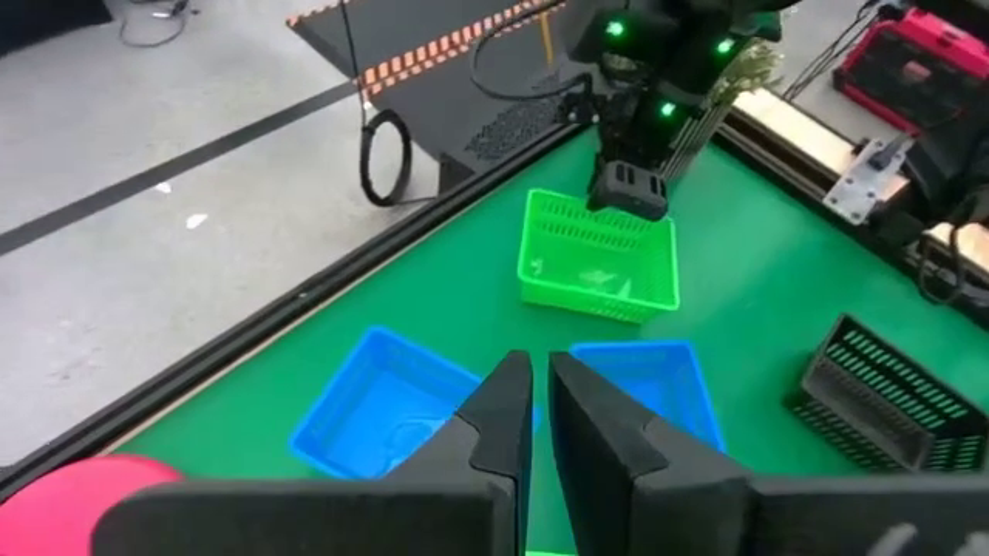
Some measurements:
Prompt: For the blue basket near <651, 368> to end up horizontally centred in the image, which way sideways does it need to move?
[A] right
[B] left
Response: B

Prompt: Does the claw lie to the right of the green basket near <595, 255> here?
[A] Yes
[B] No
Response: B

Prompt: quick one: in the image, would the blue basket near <651, 368> go down or up to get to the green basket near <595, 255>?
[A] down
[B] up
Response: B

Prompt: Hey, if I nudge the gripper 20 in forward, are the fingertips going to end up short of the green basket near <595, 255>?
[A] No
[B] Yes
Response: A

